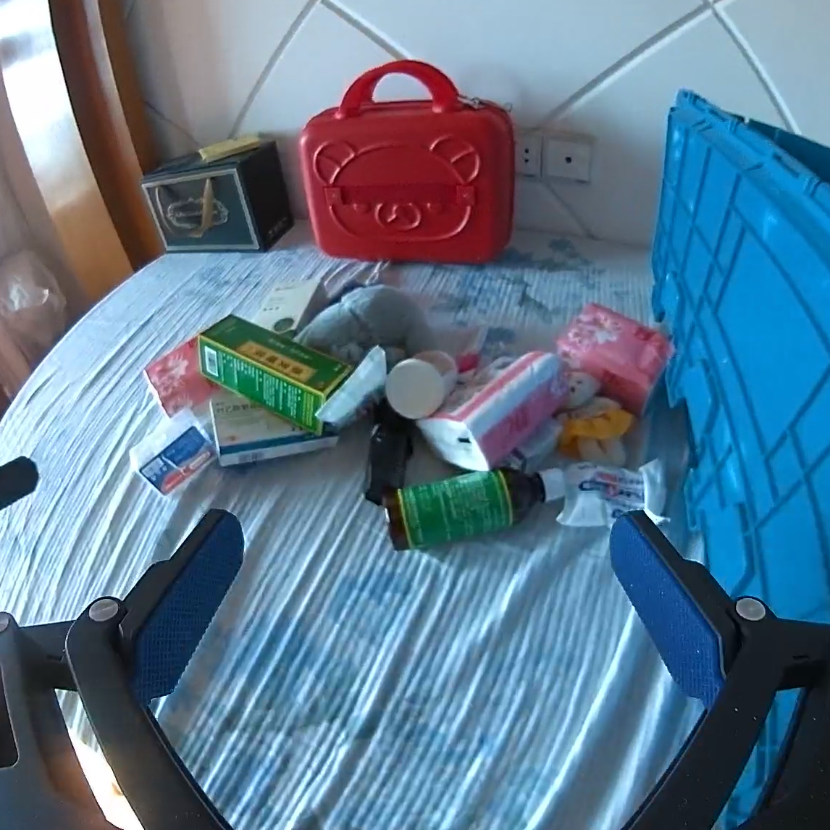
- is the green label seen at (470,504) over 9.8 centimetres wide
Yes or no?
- no
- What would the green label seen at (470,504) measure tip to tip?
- It measures roughly 8.2 centimetres.
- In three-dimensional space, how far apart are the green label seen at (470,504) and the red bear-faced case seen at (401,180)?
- Straight line: 39.8 centimetres.
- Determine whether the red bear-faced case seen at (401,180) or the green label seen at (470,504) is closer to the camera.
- That's the green label.
